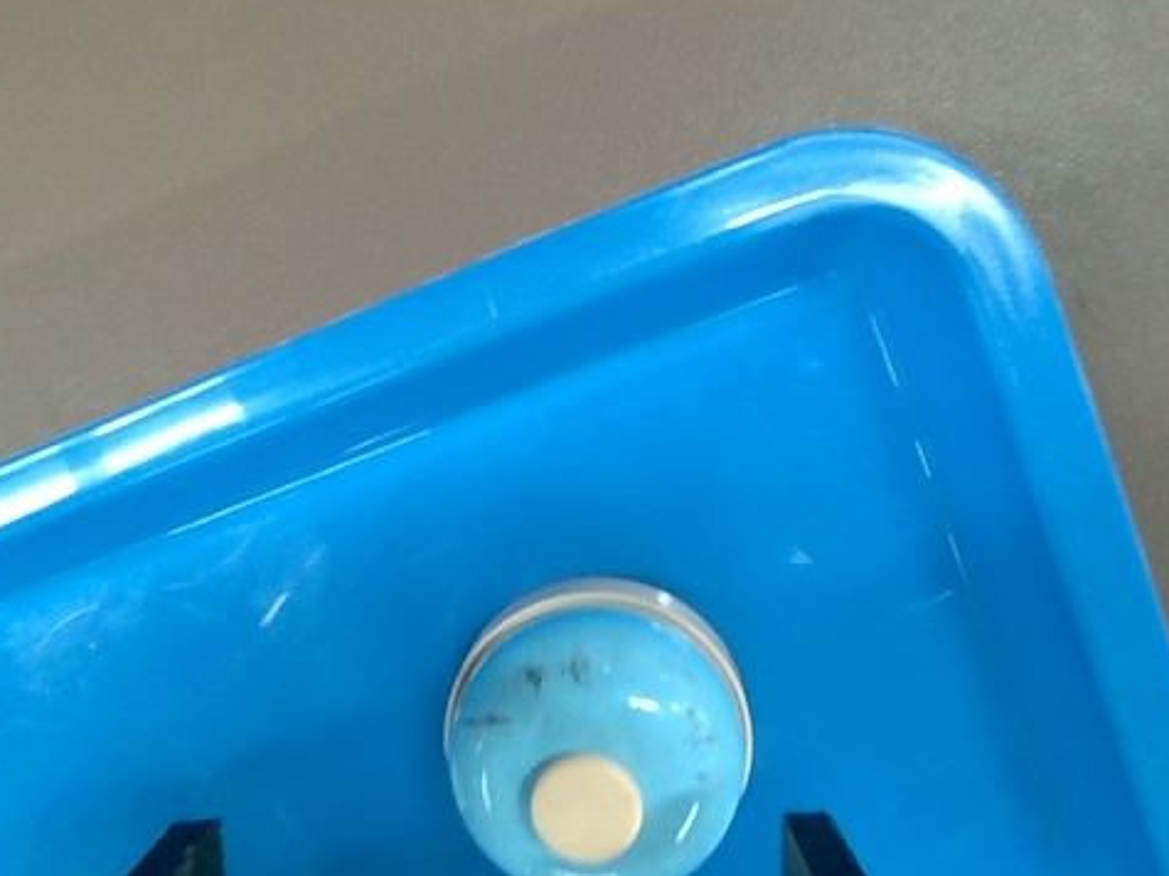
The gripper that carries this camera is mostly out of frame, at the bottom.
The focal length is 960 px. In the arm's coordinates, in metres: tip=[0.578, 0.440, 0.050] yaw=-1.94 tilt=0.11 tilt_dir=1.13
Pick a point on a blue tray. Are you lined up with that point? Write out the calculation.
Blue tray: pixel (776, 392)
Spot straight below the gripper: (516, 799)
Error right in the image ≈ 0.050 m
Error up in the image ≈ 0.075 m
Image right, in the arm's axes = (cos(yaw), sin(yaw)) = (cos(-1.94), sin(-1.94)) = (-0.361, -0.933)
Image up, in the arm's axes = (-sin(yaw), cos(yaw)) = (0.933, -0.361)
Move = error right × image right + error up × image up = 0.050 × (-0.361, -0.933) + 0.075 × (0.933, -0.361) = (0.052, -0.074) m
Target = tip + move = (0.578, 0.440) + (0.052, -0.074) = (0.630, 0.366) m
Length of the move = √(0.052² + (-0.074)²) = 0.090 m
Lined up (within 0.02 m)? 0.090 ≥ 0.02, so no
